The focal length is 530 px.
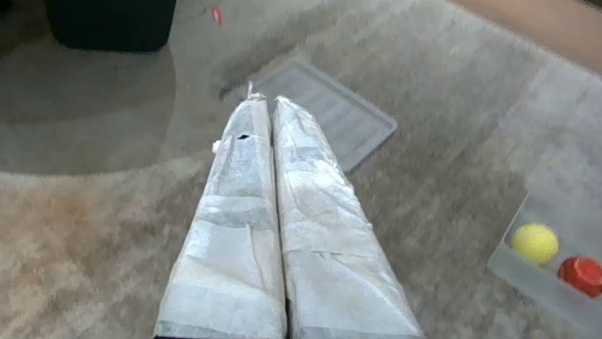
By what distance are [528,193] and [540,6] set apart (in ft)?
2.387

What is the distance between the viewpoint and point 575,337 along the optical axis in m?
0.889

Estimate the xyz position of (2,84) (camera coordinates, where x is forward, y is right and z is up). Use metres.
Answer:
(0.976, -0.600, 0.170)

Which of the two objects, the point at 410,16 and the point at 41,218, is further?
the point at 410,16

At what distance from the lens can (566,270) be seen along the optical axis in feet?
3.026

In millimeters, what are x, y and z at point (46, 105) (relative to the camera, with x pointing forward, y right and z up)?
(966, -500, 124)

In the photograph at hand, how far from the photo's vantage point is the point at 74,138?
3.049 feet

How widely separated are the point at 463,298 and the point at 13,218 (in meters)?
0.735

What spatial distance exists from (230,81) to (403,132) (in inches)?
14.56

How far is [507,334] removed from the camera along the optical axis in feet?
2.844

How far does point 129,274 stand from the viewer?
0.791 m

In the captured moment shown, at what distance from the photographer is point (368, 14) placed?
4.488 ft

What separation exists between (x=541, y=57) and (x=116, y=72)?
101.7cm

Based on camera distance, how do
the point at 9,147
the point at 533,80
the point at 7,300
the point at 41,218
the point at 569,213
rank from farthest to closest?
1. the point at 533,80
2. the point at 569,213
3. the point at 9,147
4. the point at 41,218
5. the point at 7,300

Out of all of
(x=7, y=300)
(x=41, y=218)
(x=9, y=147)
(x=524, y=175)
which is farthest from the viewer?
(x=524, y=175)

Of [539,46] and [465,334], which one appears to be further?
[539,46]

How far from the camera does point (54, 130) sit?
3.055 ft

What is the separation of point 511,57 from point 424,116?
35.8cm

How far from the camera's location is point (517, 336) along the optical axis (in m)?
0.869

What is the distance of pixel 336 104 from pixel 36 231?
2.072 ft

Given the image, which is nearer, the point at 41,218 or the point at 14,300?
the point at 14,300

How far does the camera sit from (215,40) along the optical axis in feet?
3.889

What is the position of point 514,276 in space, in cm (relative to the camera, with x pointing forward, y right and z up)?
(93.0, 34.0, -17.3)
